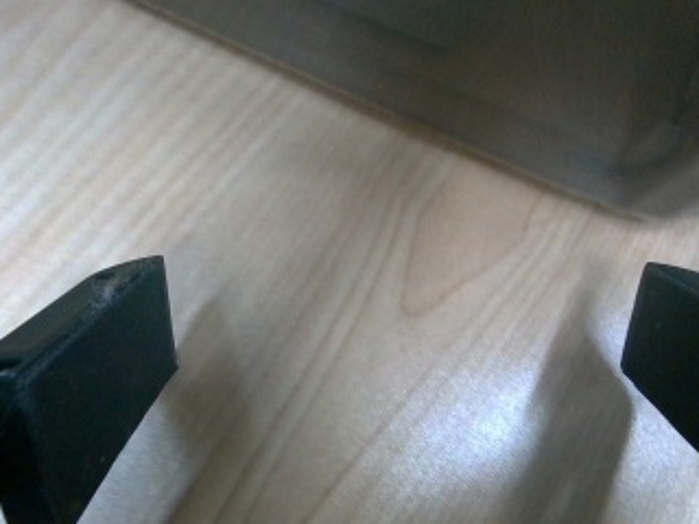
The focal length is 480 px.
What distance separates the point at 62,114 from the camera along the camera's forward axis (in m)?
0.120

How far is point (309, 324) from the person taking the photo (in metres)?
0.102

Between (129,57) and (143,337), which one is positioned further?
(129,57)

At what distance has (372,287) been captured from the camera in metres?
0.105

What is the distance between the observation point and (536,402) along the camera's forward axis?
3.80 inches

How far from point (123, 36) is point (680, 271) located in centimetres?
14.3

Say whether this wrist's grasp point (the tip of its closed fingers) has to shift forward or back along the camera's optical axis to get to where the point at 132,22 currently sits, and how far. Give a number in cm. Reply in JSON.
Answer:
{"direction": "forward", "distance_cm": 1.8}

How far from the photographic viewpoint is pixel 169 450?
0.302 feet

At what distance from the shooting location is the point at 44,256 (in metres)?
0.106

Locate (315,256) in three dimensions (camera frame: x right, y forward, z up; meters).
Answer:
(-0.008, 0.107, 0.001)

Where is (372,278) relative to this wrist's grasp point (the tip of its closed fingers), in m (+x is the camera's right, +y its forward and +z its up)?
(-0.006, -0.008, 0.004)

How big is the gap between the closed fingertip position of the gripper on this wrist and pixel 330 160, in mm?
36

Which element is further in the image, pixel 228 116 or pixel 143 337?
pixel 228 116

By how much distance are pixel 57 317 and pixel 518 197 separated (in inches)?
3.83

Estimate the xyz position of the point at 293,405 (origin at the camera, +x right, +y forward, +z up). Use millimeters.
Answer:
(-11, 96, -29)

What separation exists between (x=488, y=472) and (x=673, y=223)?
0.074 m

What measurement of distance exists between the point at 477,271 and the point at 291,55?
76mm

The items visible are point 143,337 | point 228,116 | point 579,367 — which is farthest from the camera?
point 228,116

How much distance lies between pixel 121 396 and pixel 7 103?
9.4cm

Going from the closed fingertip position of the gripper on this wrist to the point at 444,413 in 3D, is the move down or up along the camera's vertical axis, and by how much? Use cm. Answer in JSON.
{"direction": "down", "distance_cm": 2.3}

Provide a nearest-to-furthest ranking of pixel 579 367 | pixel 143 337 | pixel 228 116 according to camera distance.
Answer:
pixel 143 337, pixel 579 367, pixel 228 116

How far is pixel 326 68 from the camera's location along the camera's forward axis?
0.127 metres

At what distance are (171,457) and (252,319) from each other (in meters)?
0.031

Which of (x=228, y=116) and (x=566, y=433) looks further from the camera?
(x=228, y=116)

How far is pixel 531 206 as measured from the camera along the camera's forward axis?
0.113 metres

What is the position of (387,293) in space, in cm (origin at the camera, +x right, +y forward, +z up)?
(0.8, 10.4, -0.7)

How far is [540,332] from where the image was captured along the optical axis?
0.334ft
